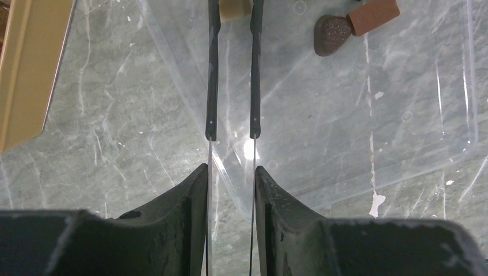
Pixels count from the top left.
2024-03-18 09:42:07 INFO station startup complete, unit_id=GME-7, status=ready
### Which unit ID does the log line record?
The log line records the unit ID GME-7.

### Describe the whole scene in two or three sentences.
A dark two-sided gripper reaches in from the bottom edge over a grey, marbled surface. A large transparent plastic item lies there, with small brown and tan objects near the top of the view. Part of a tan, cardboard-coloured object is visible at the upper left.

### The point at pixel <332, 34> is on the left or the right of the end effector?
Right.

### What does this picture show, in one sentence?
A gripper is positioned over a clear plastic container or sheet on a grey marbled surface, with a few small brown objects near the top.

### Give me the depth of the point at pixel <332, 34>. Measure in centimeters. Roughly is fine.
~20 cm.

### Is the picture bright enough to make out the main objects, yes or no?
Yes

